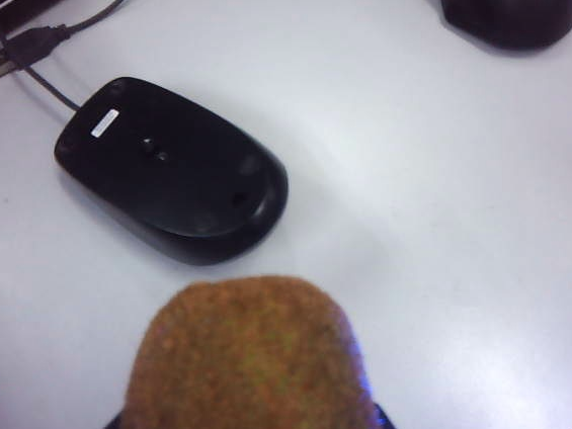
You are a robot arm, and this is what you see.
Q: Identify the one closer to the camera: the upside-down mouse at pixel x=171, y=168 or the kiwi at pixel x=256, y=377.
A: The kiwi is closest.
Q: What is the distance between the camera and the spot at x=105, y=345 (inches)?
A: About 7 inches from the camera.
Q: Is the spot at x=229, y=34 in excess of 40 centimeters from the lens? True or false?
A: false
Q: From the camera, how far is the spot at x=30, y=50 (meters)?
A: Around 0.25 meters.
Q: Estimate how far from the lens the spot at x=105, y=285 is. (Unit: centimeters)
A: Around 20 centimeters.
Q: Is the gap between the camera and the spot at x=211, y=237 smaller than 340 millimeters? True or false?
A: true
